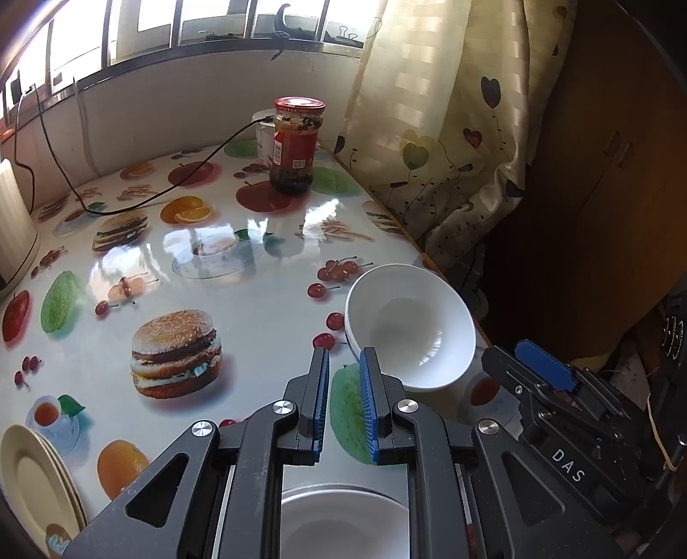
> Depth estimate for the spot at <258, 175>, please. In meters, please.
Around 0.383 meters.
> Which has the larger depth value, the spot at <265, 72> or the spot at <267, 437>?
It's the spot at <265, 72>.
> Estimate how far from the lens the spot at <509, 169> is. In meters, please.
About 0.398 meters from the camera.
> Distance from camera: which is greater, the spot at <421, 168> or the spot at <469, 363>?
the spot at <421, 168>
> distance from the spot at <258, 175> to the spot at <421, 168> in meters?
Straight line: 0.287 meters.
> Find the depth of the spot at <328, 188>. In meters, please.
Depth: 0.390 meters.
